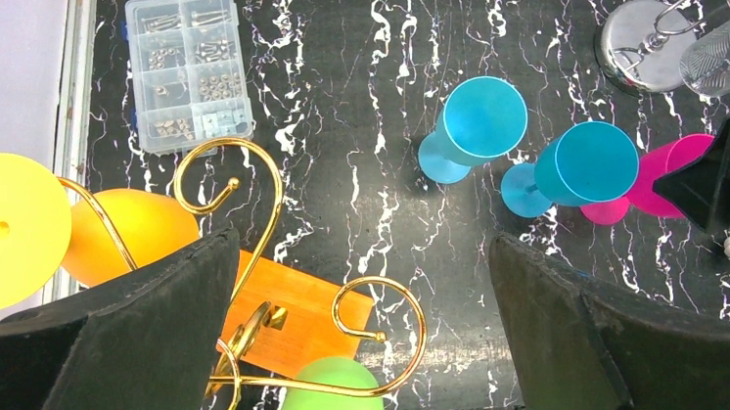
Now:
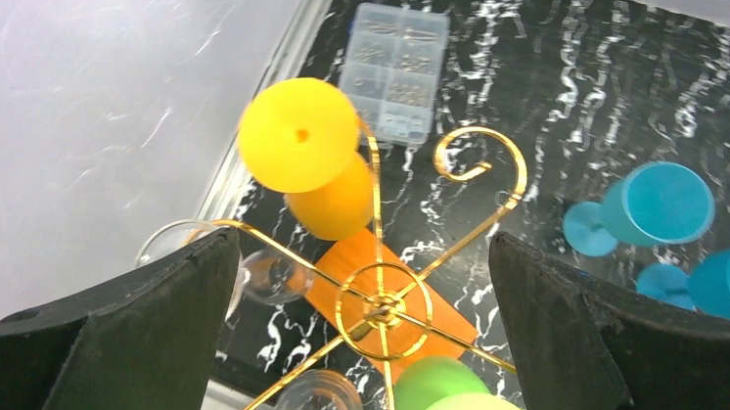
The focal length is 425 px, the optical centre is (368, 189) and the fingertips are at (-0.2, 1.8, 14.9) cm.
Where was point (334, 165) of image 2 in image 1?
[57, 248]
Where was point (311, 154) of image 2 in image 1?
[24, 245]
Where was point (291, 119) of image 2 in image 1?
out of view
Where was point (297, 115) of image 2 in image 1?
out of view
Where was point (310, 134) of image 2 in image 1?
[10, 225]
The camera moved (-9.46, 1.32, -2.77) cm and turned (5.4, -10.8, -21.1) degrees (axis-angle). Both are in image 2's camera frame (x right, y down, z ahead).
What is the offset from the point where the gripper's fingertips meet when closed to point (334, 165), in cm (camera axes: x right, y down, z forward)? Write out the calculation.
Match in image 1: (57, 248)
Lens distortion: small
With the camera's turn undone = (57, 248) rotated by (-5.4, 10.8, 21.1) degrees = (157, 189)
Disparity in x = 157 - 334 = -177 px
Pixels from centre = 157 - 368 = -211 px
Depth = (focal length * move right - pixels from centre * move ahead) / disparity = (425 * (-9.46) - (-211) * (-2.77)) / (-177) = (-4020.5 - 584.47) / (-177) = -4604.97 / (-177) = 26.0 cm
Right of the camera = (x - centre x) * depth / focal length = (334 - 368) * 26.0 / 425 = -2.1 cm
Down from the camera = (y - centre y) * depth / focal length = (165 - 189) * 26.0 / 425 = -1.5 cm
Offset = (right, down, depth) - fingertips = (-2.1, -1.5, 26.0) - (-0.2, 1.8, 14.9) = (-1.9, -3.3, 11.1) cm
Is that point where the fingertips would close? no
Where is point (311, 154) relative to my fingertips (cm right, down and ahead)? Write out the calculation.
Match in image 1: (24, 245)
Lens distortion: small
With the camera's turn undone = (24, 245) rotated by (-5.4, 10.8, 21.1) degrees = (134, 176)
Disparity in x = 134 - 311 = -177 px
Pixels from centre = 134 - 368 = -234 px
Depth = (focal length * move right - pixels from centre * move ahead) / disparity = (425 * (-9.46) - (-234) * (-2.77)) / (-177) = (-4020.5 - 648.18) / (-177) = -4668.68 / (-177) = 26.4 cm
Right of the camera = (x - centre x) * depth / focal length = (311 - 368) * 26.4 / 425 = -3.5 cm
Down from the camera = (y - centre y) * depth / focal length = (154 - 189) * 26.4 / 425 = -2.2 cm
Offset = (right, down, depth) - fingertips = (-3.5, -2.2, 26.4) - (-0.2, 1.8, 14.9) = (-3.3, -4.0, 11.5) cm
Is that point where the fingertips would close? no
